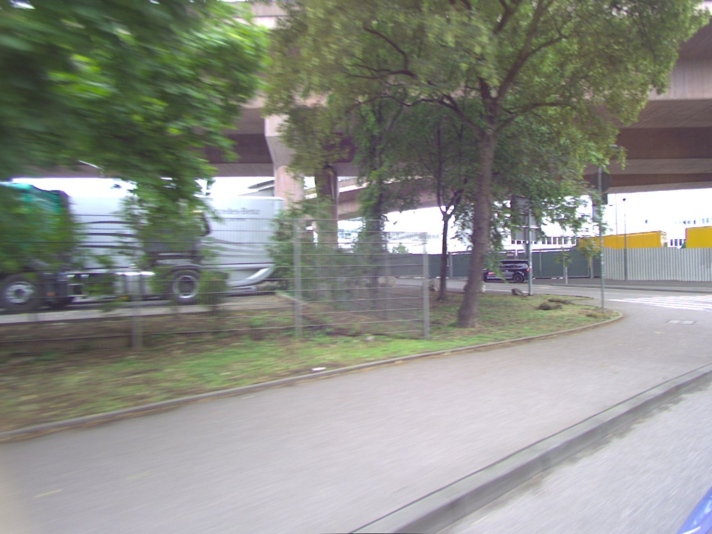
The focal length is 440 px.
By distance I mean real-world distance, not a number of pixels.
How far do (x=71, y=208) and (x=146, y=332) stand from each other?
8.42 ft

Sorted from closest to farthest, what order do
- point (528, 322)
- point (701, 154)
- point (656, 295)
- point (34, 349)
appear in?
1. point (34, 349)
2. point (528, 322)
3. point (656, 295)
4. point (701, 154)

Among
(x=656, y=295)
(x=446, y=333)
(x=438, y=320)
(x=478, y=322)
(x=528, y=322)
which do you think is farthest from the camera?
(x=656, y=295)

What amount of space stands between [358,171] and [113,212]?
44.3 feet

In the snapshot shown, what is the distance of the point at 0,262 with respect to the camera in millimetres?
7014

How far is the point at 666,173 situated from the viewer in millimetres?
45780

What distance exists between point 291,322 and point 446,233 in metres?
11.4

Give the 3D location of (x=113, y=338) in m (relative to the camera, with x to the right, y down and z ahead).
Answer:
(-3.73, 1.06, 7.01)

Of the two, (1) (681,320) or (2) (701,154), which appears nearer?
(1) (681,320)

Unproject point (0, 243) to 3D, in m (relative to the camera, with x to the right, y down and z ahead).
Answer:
(-5.68, -0.37, 7.35)

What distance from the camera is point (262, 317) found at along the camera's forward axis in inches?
310

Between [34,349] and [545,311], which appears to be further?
[545,311]

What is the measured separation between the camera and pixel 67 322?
25.2 ft

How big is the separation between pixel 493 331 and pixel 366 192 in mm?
8572

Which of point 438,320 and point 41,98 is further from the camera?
point 438,320

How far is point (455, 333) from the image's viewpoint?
8.81 m

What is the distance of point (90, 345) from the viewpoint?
271 inches

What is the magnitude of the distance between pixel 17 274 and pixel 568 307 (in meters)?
13.8

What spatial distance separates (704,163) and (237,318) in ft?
155

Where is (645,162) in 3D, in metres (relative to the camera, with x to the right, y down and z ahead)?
(26.44, -9.16, 38.97)

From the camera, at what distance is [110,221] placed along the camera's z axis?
698 centimetres

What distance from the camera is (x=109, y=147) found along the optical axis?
5.43 m

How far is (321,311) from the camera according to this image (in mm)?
8011
